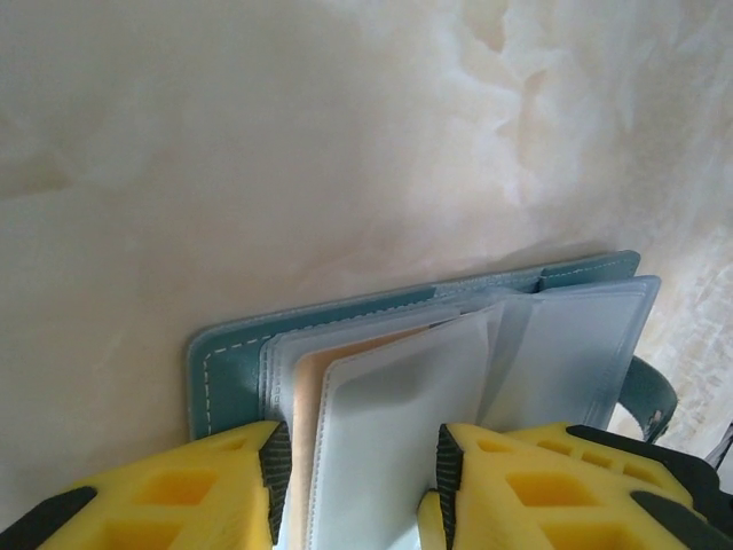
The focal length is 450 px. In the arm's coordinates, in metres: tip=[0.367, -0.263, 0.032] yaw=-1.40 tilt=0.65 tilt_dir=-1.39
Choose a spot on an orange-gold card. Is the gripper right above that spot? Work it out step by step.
Orange-gold card: pixel (300, 401)
Where the gripper would land: (346, 427)
Gap right in the picture ≈ -0.010 m
Gap up in the picture ≈ 0.011 m
Picture right, in the arm's axes = (cos(yaw), sin(yaw)) = (cos(-1.40), sin(-1.40)) = (0.170, -0.985)
Picture up, in the arm's axes = (-sin(yaw), cos(yaw)) = (0.985, 0.170)
Move = gap right × picture right + gap up × picture up = -0.010 × (0.170, -0.985) + 0.011 × (0.985, 0.170) = (0.009, 0.012) m
Goal = tip + move = (0.367, -0.263) + (0.009, 0.012) = (0.376, -0.251) m
Length of the move = √(0.009² + 0.012²) = 0.015 m
Lined up (within 0.02 m)? 0.015 < 0.02, so yes
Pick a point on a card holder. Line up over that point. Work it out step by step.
Card holder: pixel (235, 350)
Where the gripper would land: (346, 427)
Gap right in the picture ≈ -0.020 m
Gap up in the picture ≈ 0.024 m
Picture right, in the arm's axes = (cos(yaw), sin(yaw)) = (cos(-1.40), sin(-1.40)) = (0.170, -0.985)
Picture up, in the arm's axes = (-sin(yaw), cos(yaw)) = (0.985, 0.170)
Move = gap right × picture right + gap up × picture up = -0.020 × (0.170, -0.985) + 0.024 × (0.985, 0.170) = (0.020, 0.024) m
Goal = tip + move = (0.367, -0.263) + (0.020, 0.024) = (0.387, -0.239) m
Length of the move = √(0.020² + 0.024²) = 0.031 m
Lined up already (within 0.02 m)? 0.031 ≥ 0.02, so no
